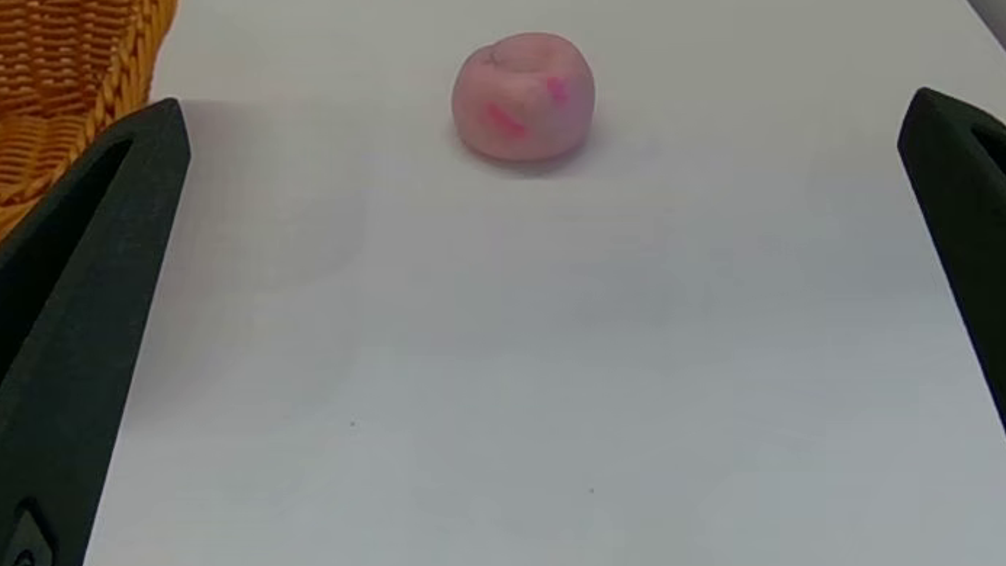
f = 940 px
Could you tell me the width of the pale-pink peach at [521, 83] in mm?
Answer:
About 61 millimeters, judging by the image.
